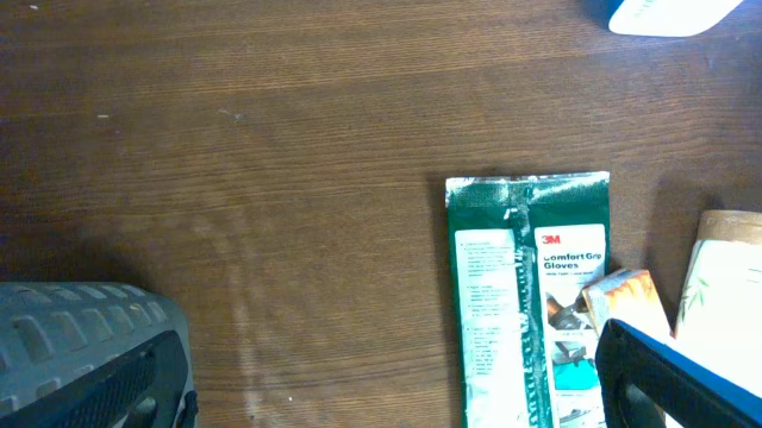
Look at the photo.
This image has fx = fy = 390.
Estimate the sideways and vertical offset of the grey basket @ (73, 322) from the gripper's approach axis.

The alignment correction needed for the grey basket @ (73, 322) in gripper coordinates is 7.1 in to the left and 3.3 in down.

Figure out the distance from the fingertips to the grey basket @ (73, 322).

The grey basket @ (73, 322) is located 8.7 in from the end effector's fingertips.

